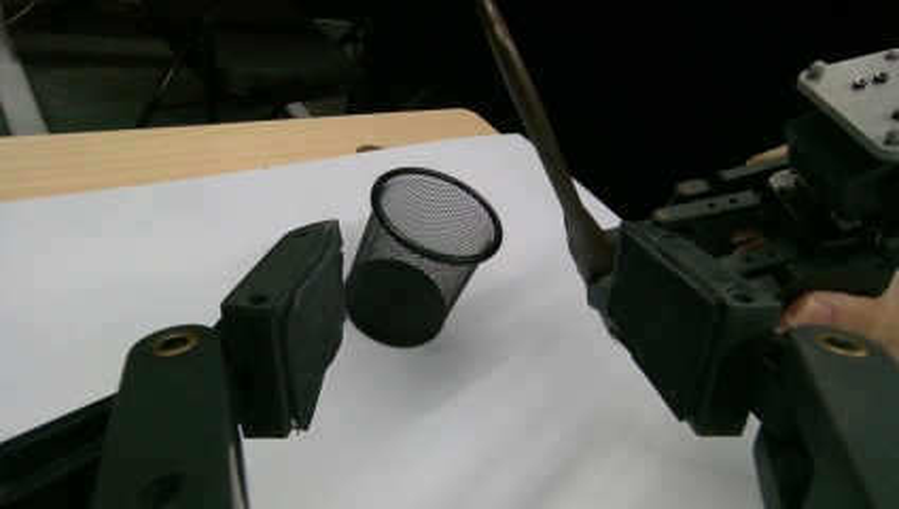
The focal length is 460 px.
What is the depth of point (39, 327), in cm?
25.3
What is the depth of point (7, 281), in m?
0.264
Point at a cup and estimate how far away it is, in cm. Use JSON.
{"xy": [397, 276], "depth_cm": 29.1}
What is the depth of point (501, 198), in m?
0.533
